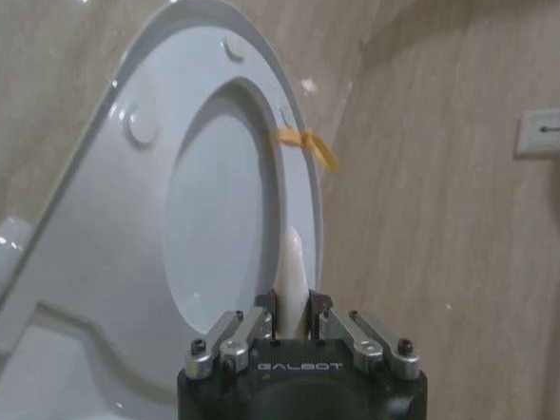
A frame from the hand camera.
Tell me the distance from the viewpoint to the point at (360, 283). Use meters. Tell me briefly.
About 0.833 meters from the camera.

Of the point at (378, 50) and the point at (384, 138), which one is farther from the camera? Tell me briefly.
The point at (378, 50) is farther.

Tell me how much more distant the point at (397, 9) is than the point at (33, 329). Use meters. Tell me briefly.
My estimate is 0.896 meters.

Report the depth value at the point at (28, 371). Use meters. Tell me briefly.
Approximately 0.287 meters.

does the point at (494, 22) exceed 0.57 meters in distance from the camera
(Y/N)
Y

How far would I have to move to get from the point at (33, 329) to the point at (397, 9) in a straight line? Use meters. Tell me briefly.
Straight line: 1.315 meters.

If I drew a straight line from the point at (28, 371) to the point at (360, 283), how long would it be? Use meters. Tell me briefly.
The distance is about 0.710 meters.

